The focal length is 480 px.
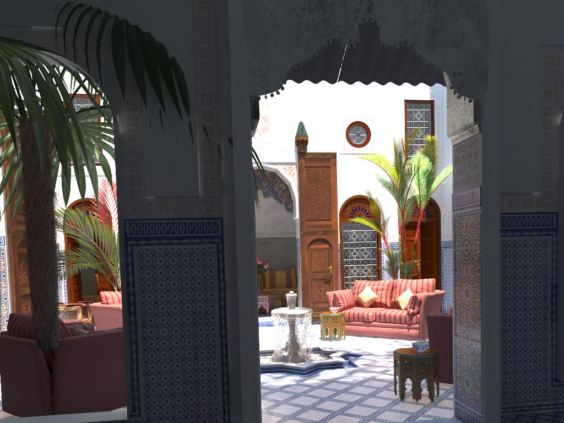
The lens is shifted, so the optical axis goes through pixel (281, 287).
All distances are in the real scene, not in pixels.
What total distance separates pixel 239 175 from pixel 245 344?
0.74 m

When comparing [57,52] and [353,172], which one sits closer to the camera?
[57,52]

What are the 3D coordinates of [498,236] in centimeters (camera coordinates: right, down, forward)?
(103, -25, 229)

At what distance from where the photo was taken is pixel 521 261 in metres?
2.63

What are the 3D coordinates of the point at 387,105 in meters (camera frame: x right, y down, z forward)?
(1.58, -2.72, 7.21)

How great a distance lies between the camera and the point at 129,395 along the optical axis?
2.31 meters

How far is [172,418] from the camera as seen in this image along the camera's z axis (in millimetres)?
2404

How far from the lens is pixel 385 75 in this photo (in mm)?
3130

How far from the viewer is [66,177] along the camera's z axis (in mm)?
2085

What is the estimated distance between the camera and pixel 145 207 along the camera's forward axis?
7.65 ft

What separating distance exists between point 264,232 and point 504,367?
706 cm

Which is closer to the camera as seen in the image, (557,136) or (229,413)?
(229,413)

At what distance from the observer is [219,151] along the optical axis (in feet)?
7.73

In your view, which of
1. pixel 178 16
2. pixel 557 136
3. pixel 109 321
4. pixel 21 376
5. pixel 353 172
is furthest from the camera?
pixel 353 172

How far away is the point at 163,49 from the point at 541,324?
2428mm

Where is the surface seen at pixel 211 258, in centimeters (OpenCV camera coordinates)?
(-35, -15, 239)

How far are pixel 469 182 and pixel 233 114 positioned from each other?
1200 millimetres

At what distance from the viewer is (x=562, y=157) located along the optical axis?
259cm

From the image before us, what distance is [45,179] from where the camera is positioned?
262 centimetres

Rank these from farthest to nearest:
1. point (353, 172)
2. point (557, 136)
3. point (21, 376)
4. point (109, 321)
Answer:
point (353, 172)
point (109, 321)
point (21, 376)
point (557, 136)

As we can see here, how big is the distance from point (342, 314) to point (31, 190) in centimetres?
385

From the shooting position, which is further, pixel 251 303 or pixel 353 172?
pixel 353 172

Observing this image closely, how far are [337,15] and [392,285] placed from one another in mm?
4387
